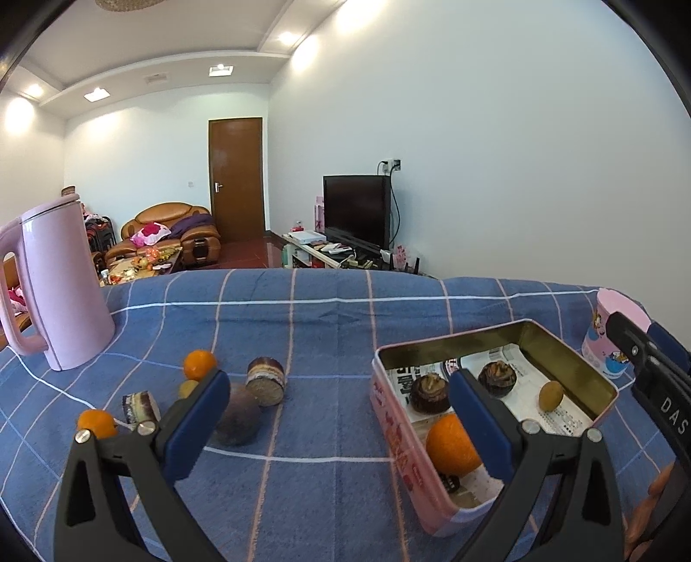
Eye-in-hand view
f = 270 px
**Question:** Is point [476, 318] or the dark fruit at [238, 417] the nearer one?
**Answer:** the dark fruit at [238, 417]

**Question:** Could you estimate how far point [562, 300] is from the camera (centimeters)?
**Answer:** 27.9 cm

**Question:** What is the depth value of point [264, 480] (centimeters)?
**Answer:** 14.3 cm

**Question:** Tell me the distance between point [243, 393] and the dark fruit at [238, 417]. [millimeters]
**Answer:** 20 mm

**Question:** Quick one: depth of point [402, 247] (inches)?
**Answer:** 59.1 in

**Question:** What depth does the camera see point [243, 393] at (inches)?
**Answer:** 6.9 in

